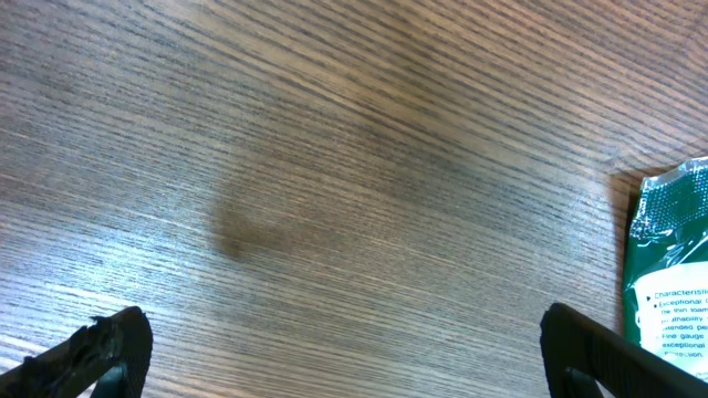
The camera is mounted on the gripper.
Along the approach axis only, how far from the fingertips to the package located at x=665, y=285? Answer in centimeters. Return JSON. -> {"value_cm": 4}
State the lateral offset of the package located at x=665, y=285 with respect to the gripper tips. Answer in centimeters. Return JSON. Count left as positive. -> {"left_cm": -12}
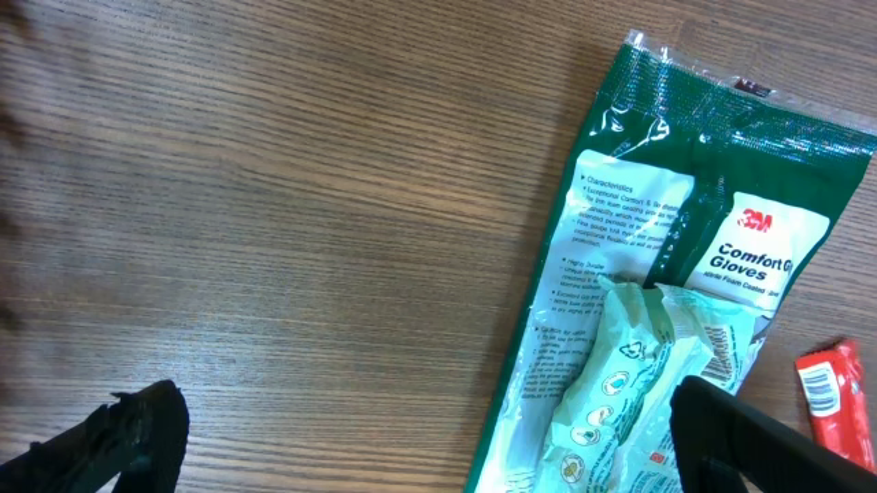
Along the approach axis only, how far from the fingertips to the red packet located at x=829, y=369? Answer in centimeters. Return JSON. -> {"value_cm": 12}
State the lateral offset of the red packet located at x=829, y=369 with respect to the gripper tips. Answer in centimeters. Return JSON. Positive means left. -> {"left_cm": -22}
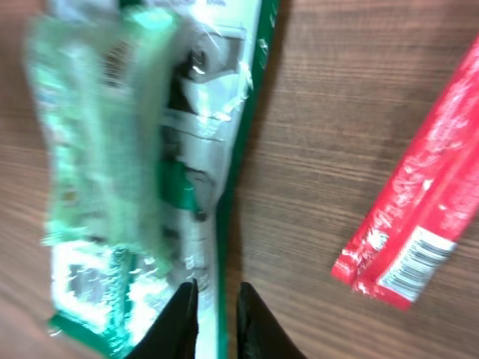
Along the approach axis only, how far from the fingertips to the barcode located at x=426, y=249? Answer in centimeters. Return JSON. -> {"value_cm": 3}
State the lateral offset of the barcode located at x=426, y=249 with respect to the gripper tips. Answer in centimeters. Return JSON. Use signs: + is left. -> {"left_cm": -8}
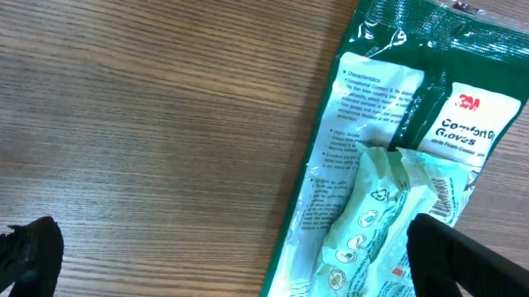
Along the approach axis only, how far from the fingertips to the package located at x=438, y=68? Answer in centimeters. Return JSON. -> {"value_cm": 11}
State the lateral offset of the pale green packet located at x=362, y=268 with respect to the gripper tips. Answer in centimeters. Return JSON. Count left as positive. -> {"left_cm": -8}
